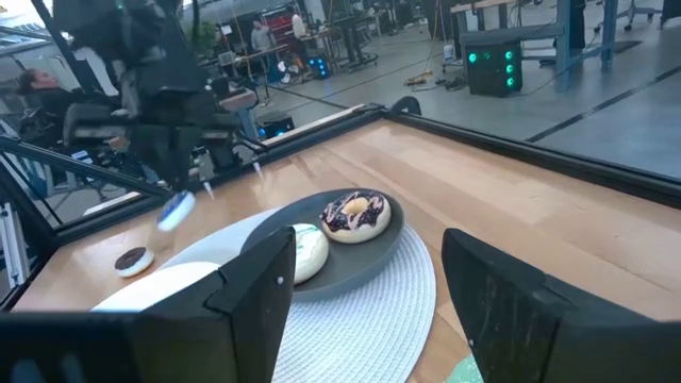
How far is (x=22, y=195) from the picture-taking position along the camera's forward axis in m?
0.601

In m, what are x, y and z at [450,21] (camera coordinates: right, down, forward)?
(1.192, -1.810, 3.689)

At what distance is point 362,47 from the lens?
169.68 inches

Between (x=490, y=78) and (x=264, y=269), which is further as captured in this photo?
(x=490, y=78)

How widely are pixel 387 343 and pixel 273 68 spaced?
4116 mm

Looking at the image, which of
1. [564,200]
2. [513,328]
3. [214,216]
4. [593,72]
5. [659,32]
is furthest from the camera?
[659,32]

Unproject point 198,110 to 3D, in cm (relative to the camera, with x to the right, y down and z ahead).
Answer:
(-15.9, -9.0, 38.9)

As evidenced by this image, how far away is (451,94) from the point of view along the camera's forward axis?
11.285 feet

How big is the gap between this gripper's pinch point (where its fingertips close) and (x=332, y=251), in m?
0.273

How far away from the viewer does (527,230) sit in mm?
333

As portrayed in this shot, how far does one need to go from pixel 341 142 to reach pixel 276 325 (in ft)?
2.175

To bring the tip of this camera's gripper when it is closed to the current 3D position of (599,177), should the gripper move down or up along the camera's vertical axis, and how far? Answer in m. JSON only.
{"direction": "up", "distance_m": 0.033}

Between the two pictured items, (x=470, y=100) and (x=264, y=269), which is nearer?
(x=264, y=269)

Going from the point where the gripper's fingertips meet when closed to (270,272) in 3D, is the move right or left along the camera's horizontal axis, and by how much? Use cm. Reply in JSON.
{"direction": "left", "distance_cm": 2.6}

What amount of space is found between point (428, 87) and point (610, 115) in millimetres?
1866

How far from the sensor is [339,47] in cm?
420.6

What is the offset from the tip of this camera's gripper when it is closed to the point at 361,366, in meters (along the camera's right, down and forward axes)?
(0.005, 0.107, 0.135)

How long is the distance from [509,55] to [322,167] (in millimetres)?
2980

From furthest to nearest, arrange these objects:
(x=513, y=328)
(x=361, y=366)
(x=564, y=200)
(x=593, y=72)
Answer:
(x=593, y=72) > (x=564, y=200) > (x=361, y=366) > (x=513, y=328)

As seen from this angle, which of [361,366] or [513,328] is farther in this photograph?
[361,366]

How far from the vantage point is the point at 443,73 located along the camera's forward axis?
12.377 ft

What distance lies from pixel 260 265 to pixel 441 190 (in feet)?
1.297

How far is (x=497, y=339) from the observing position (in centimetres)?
7.7

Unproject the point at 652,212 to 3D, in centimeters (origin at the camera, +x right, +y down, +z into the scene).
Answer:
(28.2, 2.0, 30.8)

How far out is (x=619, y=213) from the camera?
318mm

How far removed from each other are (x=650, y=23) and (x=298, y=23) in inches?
148.86

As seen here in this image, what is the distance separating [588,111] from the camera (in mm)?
2309
